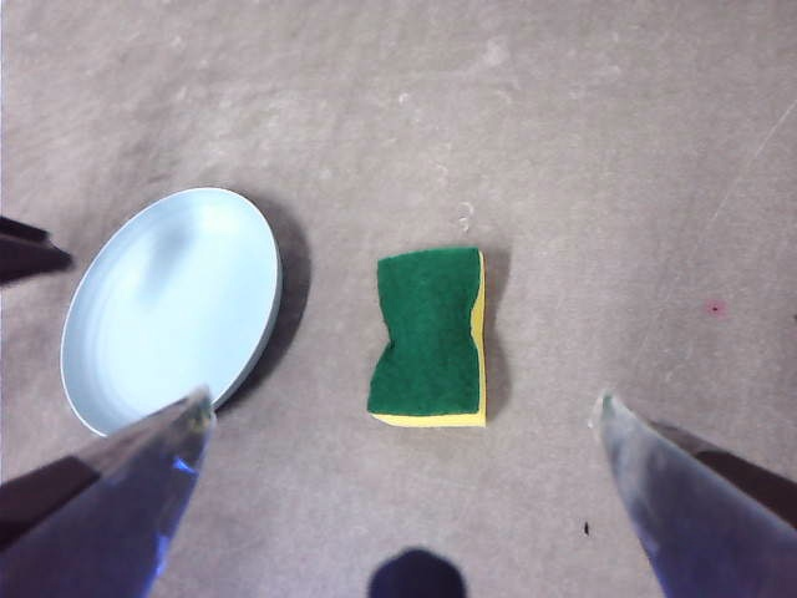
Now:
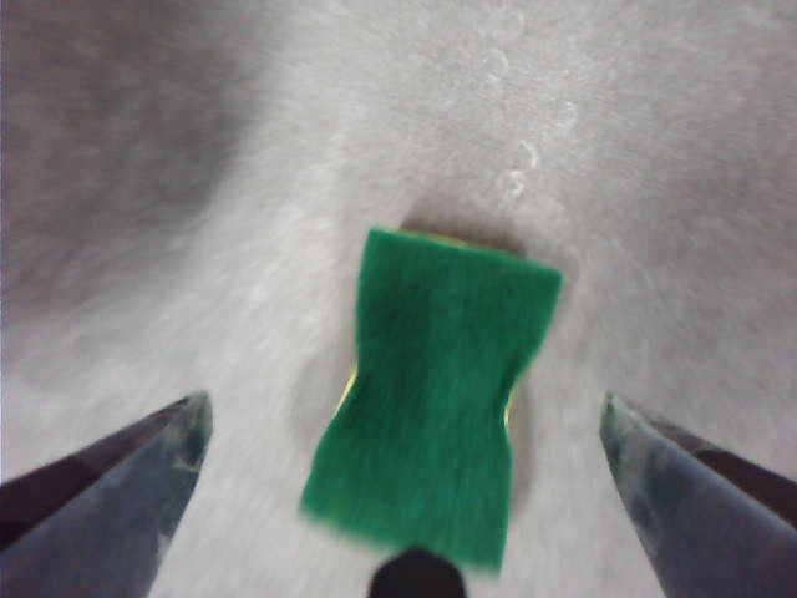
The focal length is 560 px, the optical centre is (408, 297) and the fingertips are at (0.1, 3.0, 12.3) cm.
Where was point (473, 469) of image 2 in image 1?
[452, 358]
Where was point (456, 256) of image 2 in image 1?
[419, 255]
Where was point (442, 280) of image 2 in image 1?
[414, 269]
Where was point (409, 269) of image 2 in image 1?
[397, 271]
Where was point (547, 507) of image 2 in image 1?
[522, 390]
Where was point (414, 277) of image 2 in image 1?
[400, 273]
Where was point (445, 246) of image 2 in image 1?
[412, 252]
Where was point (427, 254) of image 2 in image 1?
[404, 260]
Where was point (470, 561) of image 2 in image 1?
[459, 406]
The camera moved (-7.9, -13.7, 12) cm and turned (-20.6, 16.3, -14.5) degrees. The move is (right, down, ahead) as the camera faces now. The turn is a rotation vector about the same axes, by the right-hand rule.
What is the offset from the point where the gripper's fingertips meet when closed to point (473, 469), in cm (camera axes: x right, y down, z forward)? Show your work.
Match in image 1: (452, 358)
Lens distortion: small
Corrected for the turn = (452, 358) rotated by (20.6, -16.3, 14.5) degrees = (299, 142)
Shift in y = 142 - 469 = -327 px
Pixels from centre = 142 - 297 = -155 px
Depth = (focal length × move down - pixels from centre × move ahead) / shift = (560 × (-13.7) - (-155) × 12) / (-327) = (-7672 - (-1860)) / (-327) = -5812 / (-327) = 17.8 cm
Right of the camera = (x - centre x) × depth / focal length = (473 - 408) × 17.8 / 560 = 2.1 cm
Down from the camera = (y - centre y) × depth / focal length = (469 - 297) × 17.8 / 560 = 5.5 cm
Offset = (right, down, depth) - fingertips = (2.1, 5.5, 17.8) - (0.1, 3.0, 12.3) = (2.0, 2.5, 5.5) cm
If I closed now, would that point be between the fingertips? no
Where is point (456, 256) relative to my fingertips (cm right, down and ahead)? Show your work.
Match in image 1: (419, 255)
Lens distortion: small
Corrected for the turn = (419, 255) rotated by (20.6, -16.3, 14.5) degrees = (289, 15)
Shift in y = 15 - 256 = -241 px
Pixels from centre = 15 - 297 = -282 px
Depth = (focal length × move down - pixels from centre × move ahead) / shift = (560 × (-13.7) - (-282) × 12) / (-241) = (-7672 - (-3384)) / (-241) = -4288 / (-241) = 17.8 cm
Right of the camera = (x - centre x) × depth / focal length = (456 - 408) × 17.8 / 560 = 1.5 cm
Down from the camera = (y - centre y) × depth / focal length = (256 - 297) × 17.8 / 560 = -1.3 cm
Offset = (right, down, depth) - fingertips = (1.5, -1.3, 17.8) - (0.1, 3.0, 12.3) = (1.4, -4.3, 5.5) cm
If I closed now, would that point be between the fingertips? no
